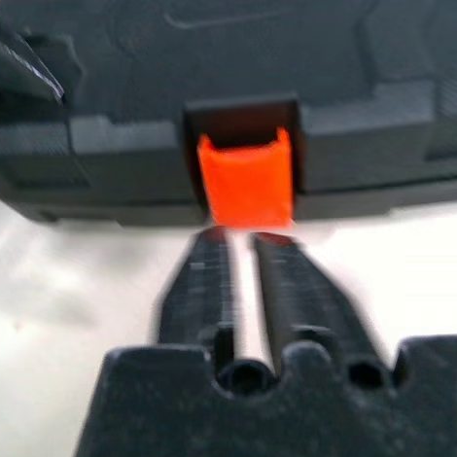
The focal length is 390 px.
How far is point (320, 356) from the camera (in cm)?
6.2
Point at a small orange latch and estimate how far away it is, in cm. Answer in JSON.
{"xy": [248, 180], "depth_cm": 13.2}
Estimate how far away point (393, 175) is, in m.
0.136
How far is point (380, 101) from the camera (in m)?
0.119
